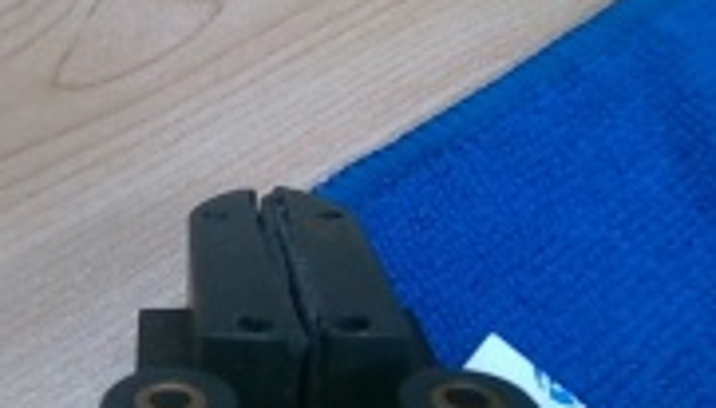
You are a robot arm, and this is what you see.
Compute the norm of the vector from the surface at 603,180 to the surface at 25,108. Measure in centimeters. Round it. Just the number.
9
I'd like the distance from the camera to the surface at 25,108. Measure in centimeters. Round it. Just the number.
12
How far apart are the surface at 615,219 and the surface at 698,330 in real space, point to point in centimeters? Round it. Just the number.
2
I want to know how far the surface at 413,140 is from the camera. Measure in centimeters. Round it. Just the number.
13
Give me the direct distance from the surface at 100,124 to the surface at 599,25. Measure in centimeters. Round it. Just the number.
8
Find the depth of the surface at 698,330. Measure in centimeters. Round it. Just the number.
13
